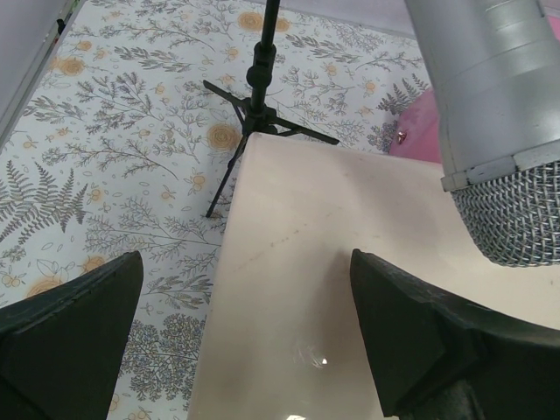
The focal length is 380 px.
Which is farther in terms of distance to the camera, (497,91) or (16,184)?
(16,184)

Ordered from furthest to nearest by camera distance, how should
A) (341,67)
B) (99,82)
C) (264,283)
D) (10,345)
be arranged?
(341,67) > (99,82) > (264,283) > (10,345)

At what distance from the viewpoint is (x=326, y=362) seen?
0.461ft

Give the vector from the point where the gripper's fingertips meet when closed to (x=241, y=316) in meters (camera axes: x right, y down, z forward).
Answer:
(0.000, 0.020, -0.005)

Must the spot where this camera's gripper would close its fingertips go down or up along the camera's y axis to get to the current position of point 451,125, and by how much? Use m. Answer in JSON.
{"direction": "up", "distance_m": 0.047}

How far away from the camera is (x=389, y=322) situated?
4.47 inches

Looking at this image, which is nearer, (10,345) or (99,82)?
(10,345)

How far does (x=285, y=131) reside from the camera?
455 millimetres

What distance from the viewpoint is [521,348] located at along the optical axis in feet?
0.205

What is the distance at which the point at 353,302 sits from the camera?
14.9 cm

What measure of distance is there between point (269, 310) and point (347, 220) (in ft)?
0.171

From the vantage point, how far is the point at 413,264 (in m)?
0.159

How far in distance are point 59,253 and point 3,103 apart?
0.241m

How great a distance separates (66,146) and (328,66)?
36.0 cm

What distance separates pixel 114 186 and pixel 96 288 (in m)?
0.347

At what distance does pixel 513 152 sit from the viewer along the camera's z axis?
0.109 meters

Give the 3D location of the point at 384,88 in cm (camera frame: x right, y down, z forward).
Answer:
(14.2, -16.6, 53.0)

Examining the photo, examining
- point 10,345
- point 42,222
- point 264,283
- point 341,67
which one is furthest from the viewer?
point 341,67

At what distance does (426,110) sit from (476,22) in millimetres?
327

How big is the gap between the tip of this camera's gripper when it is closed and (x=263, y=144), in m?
0.066

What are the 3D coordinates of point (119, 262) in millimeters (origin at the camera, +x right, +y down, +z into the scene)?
(-55, 18, 123)

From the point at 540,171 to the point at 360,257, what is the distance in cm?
6.1

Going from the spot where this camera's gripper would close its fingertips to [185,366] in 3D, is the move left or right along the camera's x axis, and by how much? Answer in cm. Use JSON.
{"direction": "left", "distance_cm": 7.8}

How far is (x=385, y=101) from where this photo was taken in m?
0.521

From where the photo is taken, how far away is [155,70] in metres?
0.485

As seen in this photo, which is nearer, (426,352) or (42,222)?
(426,352)

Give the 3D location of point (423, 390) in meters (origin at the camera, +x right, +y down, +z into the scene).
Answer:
(0.035, 0.044, 0.093)
